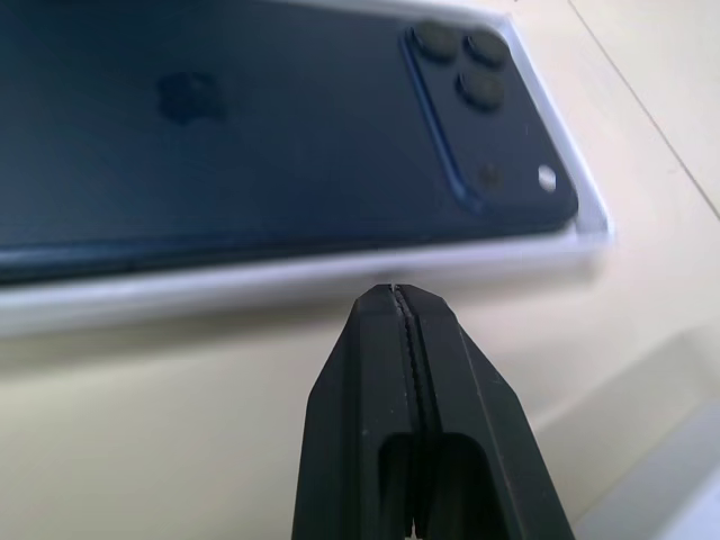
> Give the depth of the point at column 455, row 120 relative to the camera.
~125 mm
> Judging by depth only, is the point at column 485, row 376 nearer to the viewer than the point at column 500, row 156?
yep
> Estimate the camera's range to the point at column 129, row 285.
~87 mm
